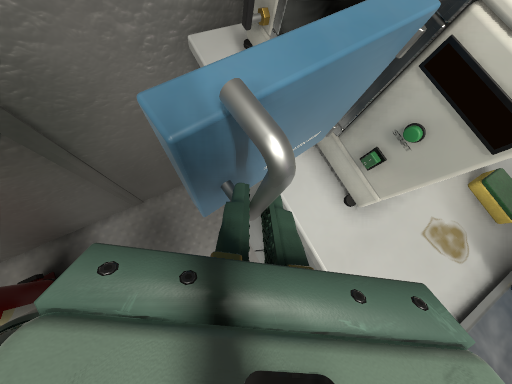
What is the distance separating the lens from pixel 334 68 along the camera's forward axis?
0.120 m

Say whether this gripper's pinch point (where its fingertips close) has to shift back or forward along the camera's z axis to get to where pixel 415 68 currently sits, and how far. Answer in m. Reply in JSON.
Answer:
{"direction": "forward", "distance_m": 0.045}

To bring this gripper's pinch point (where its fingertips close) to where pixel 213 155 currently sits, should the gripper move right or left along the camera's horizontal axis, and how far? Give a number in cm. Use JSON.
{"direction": "left", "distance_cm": 2.4}

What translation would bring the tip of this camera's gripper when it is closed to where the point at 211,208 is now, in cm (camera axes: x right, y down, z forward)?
(-5.0, 1.5, 7.7)

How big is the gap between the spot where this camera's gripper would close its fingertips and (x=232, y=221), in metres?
0.052

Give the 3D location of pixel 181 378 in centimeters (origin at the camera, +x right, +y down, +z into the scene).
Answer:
(-1.3, 3.4, 3.7)

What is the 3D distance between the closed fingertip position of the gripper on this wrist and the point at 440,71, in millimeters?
200

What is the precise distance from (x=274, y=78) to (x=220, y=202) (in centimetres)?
15.8

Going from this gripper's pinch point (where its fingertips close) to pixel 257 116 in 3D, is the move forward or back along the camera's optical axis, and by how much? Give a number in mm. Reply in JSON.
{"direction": "back", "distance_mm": 83}

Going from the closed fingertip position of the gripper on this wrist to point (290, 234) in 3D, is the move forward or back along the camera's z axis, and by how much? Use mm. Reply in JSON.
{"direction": "back", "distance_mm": 50}

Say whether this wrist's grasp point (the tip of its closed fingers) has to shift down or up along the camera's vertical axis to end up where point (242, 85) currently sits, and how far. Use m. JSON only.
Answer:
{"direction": "up", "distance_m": 0.042}

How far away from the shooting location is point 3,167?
0.519 meters

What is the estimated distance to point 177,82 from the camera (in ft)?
0.292

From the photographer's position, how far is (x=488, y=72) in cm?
15.8

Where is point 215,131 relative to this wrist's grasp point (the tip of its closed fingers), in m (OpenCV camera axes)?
(-0.019, -0.032, -0.057)

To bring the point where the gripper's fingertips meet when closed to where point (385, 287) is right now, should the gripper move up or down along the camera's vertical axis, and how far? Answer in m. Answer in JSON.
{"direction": "down", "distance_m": 0.028}

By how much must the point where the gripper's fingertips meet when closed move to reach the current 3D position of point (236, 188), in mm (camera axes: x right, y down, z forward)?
(-13, -6, -16)

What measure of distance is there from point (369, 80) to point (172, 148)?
0.198 metres

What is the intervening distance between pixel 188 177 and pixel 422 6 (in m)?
0.193

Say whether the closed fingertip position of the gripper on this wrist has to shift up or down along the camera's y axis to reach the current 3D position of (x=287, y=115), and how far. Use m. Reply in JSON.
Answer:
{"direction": "up", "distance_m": 0.055}
